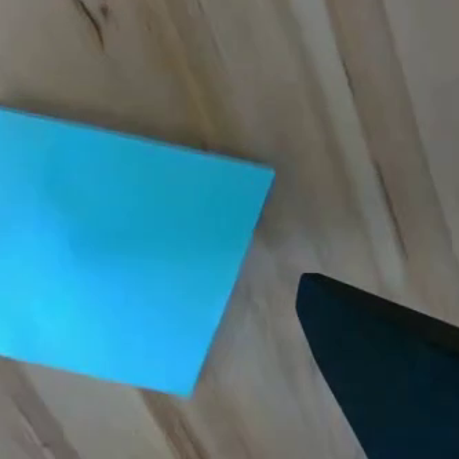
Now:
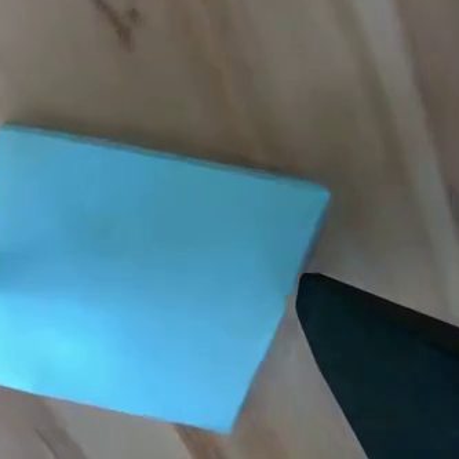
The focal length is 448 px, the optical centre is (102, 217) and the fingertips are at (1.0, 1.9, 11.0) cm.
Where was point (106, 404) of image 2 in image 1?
[76, 368]
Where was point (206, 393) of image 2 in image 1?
[166, 356]
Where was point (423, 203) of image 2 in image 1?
[355, 182]
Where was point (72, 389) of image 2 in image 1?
[47, 355]
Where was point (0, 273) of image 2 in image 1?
out of view
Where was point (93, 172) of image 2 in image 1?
[68, 149]
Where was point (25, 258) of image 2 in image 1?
[6, 228]
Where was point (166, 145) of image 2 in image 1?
[134, 128]
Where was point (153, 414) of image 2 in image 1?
[120, 378]
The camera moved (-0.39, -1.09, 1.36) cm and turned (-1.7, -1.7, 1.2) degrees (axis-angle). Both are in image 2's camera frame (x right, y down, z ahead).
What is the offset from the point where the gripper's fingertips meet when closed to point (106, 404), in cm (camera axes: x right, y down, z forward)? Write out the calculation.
Same point in image 1: (76, 368)
Lens distortion: small
Corrected for the turn = (76, 368) rotated by (1.7, 1.7, -1.2) degrees = (92, 354)
Parallax in y = 354 - 404 = -50 px
Pixels from centre = 354 - 217 = 137 px
Depth = (focal length × move down - pixels from centre × move ahead) / parallax = (448 × (-1.09) - 137 × 1.36) / (-50) = (-488.32 - 186.32) / (-50) = -674.64 / (-50) = 13.5 cm
Right of the camera = (x - centre x) × depth / focal length = (106 - 102) × 13.5 / 448 = 0.1 cm
Down from the camera = (y - centre y) × depth / focal length = (404 - 217) × 13.5 / 448 = 5.6 cm
Offset = (right, down, depth) - fingertips = (0.1, 5.6, 13.5) - (1.0, 1.9, 11.0) = (-0.9, 3.7, 2.5) cm
Would closing now pinch that exact spot? no
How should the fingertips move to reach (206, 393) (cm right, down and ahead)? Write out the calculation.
Same point in image 1: (166, 356)
Lens distortion: small
Corrected for the turn = (166, 356) rotated by (1.7, 1.7, -1.2) degrees = (182, 341)
Parallax in y = 341 - 393 = -52 px
Pixels from centre = 341 - 217 = 124 px
Depth = (focal length × move down - pixels from centre × move ahead) / parallax = (448 × (-1.09) - 124 × 1.36) / (-52) = (-488.32 - 168.64) / (-52) = -656.96 / (-52) = 12.6 cm
Right of the camera = (x - centre x) × depth / focal length = (206 - 102) × 12.6 / 448 = 2.9 cm
Down from the camera = (y - centre y) × depth / focal length = (393 - 217) × 12.6 / 448 = 5.0 cm
Offset = (right, down, depth) - fingertips = (2.9, 5.0, 12.6) - (1.0, 1.9, 11.0) = (1.9, 3.1, 1.6) cm
Would closing now pinch that exact spot? no
